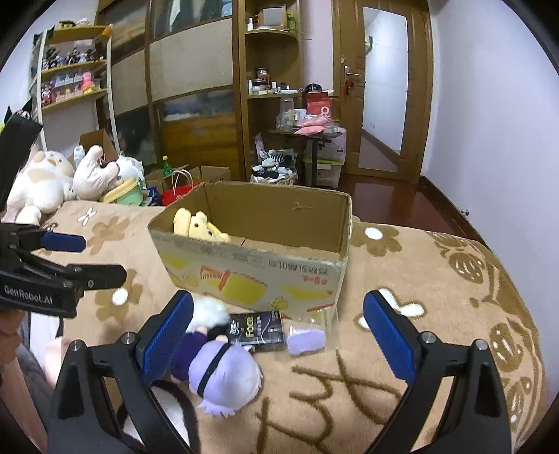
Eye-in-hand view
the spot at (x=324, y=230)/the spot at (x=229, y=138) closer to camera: the spot at (x=324, y=230)
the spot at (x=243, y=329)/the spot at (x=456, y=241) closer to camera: the spot at (x=243, y=329)
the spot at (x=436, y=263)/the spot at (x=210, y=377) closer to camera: the spot at (x=210, y=377)
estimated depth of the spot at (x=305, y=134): 101.2 cm
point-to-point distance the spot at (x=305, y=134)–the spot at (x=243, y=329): 100.9 cm
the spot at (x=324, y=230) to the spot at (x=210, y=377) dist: 25.9 cm
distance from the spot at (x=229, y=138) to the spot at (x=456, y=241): 135.9 cm
